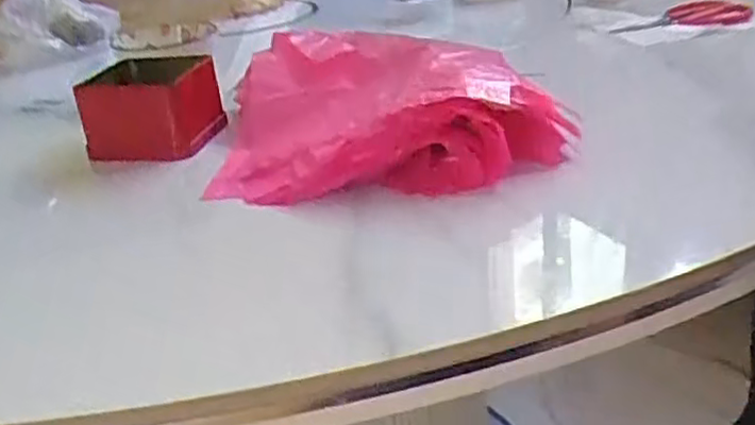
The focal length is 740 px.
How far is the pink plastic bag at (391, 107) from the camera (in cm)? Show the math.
Edge pixels: (238, 117), (577, 119)
Real size: about 26.8 cm
Size in pixels = sqrt((577 - 238)^2 + (119 - 117)^2) = 339 px
Depth = focal length * real size / size in pixels = 740 * 26.8 / 339 = 58.5 cm
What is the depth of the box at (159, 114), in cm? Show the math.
Edge pixels: (76, 108), (222, 108)
Real size: about 12.7 cm
Size in pixels = 222 - 76 = 146 px
Depth = focal length * real size / size in pixels = 740 * 12.7 / 146 = 64.4 cm
